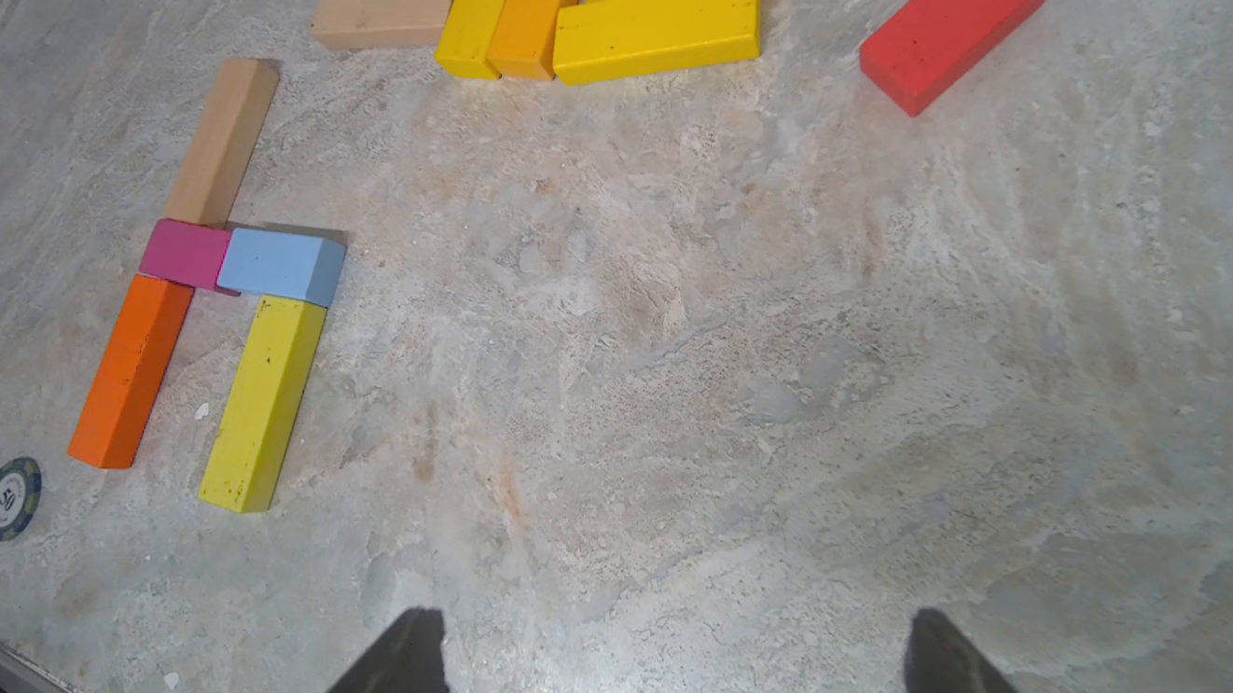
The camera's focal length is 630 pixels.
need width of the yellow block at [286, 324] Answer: approx. 32 mm
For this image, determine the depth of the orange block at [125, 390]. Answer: approx. 313 mm
